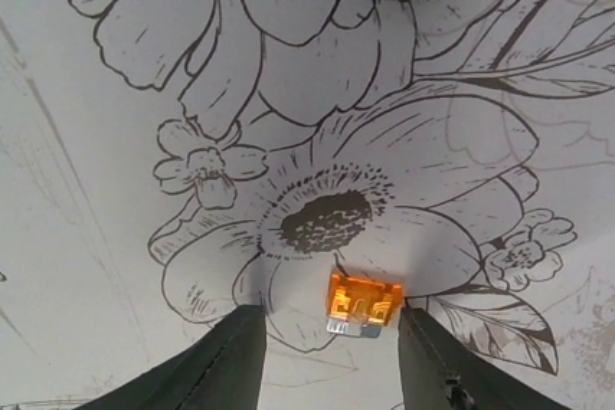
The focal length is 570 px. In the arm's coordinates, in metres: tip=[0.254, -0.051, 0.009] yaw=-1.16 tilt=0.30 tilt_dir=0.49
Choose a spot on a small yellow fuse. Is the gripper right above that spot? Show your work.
Small yellow fuse: at (362, 305)
Where the gripper would land: (319, 311)
Error right in the picture ≈ 0.012 m
Error up in the picture ≈ 0.005 m
Picture right, in the arm's axes = (cos(yaw), sin(yaw)) = (cos(-1.16), sin(-1.16)) = (0.399, -0.917)
Picture up, in the arm's axes = (-sin(yaw), cos(yaw)) = (0.917, 0.399)
Move = error right × picture right + error up × picture up = 0.012 × (0.399, -0.917) + 0.005 × (0.917, 0.399) = (0.009, -0.009) m
Goal = tip + move = (0.254, -0.051) + (0.009, -0.009) = (0.263, -0.060) m
Distance to move = √(0.009² + (-0.009)²) = 0.013 m
Lined up (within 0.02 m)? 0.013 < 0.02, so yes
